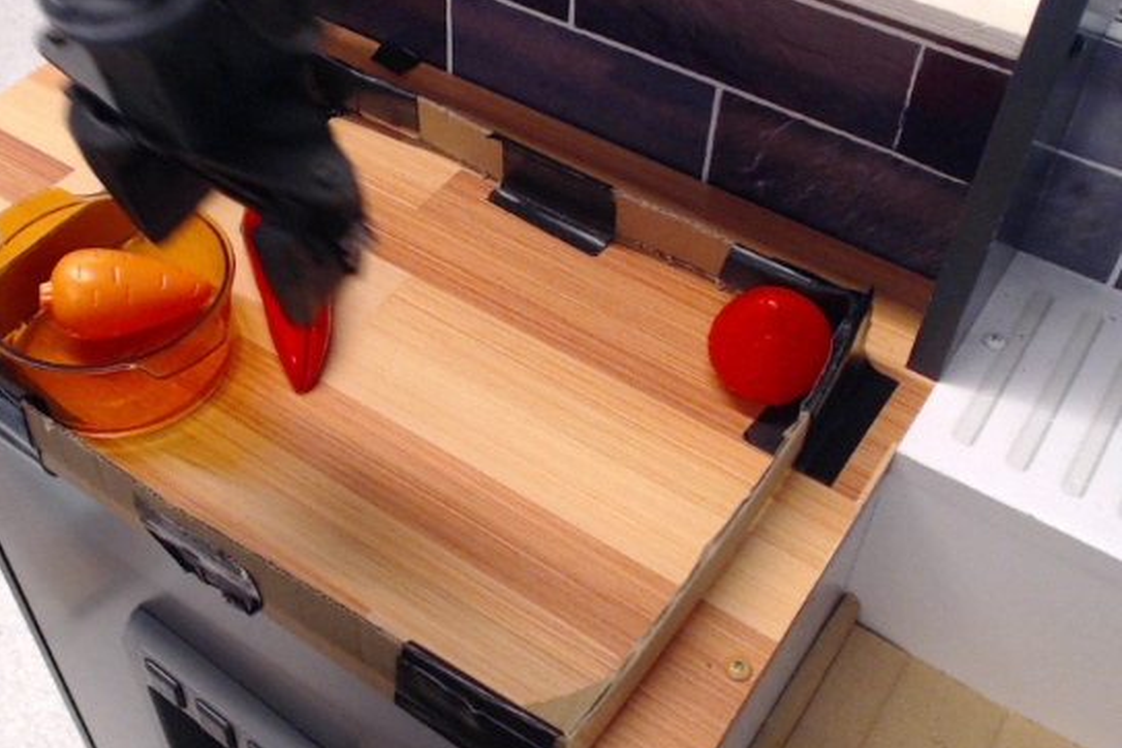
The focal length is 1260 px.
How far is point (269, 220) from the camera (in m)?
0.301
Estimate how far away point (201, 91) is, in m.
0.282
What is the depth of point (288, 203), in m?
0.298
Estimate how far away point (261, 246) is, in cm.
30.5
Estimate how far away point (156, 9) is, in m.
0.257
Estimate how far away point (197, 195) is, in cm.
36.6
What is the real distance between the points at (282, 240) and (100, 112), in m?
0.066
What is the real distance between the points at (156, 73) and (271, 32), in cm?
3.4
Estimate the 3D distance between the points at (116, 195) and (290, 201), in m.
0.073
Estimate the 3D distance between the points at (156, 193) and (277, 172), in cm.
7.4
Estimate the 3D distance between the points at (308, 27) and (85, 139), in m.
0.067
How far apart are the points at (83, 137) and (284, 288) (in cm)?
6.5
